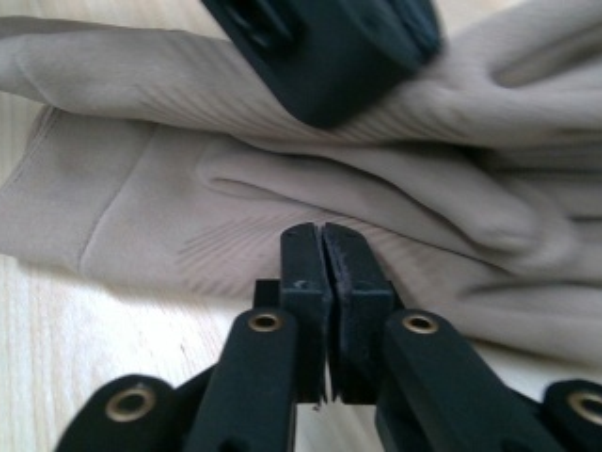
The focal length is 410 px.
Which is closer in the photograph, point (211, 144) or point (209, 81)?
point (209, 81)

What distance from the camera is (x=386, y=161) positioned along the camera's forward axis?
0.100 m

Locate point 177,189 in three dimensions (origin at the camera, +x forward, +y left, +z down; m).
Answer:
(0.122, 0.037, -0.011)

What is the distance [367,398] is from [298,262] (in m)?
0.027

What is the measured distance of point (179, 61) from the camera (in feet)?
0.302

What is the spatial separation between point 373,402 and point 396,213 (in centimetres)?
4.5

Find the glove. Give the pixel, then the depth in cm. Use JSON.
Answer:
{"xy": [256, 206], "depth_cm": 11.2}

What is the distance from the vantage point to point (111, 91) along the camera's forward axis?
0.097 metres

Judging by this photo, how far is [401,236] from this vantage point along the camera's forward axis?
0.330ft

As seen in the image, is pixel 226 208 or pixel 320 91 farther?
pixel 226 208

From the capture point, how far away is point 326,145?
101mm

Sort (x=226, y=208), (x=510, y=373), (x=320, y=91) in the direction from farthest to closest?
(x=226, y=208) > (x=510, y=373) > (x=320, y=91)

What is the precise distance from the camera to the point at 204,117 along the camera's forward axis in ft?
0.316

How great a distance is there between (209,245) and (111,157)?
0.062 meters

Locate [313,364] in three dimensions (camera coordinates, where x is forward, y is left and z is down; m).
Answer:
(0.071, -0.002, 0.024)

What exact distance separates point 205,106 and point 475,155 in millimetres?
66

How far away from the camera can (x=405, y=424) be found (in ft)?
0.216

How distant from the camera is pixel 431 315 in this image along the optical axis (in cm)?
6.9
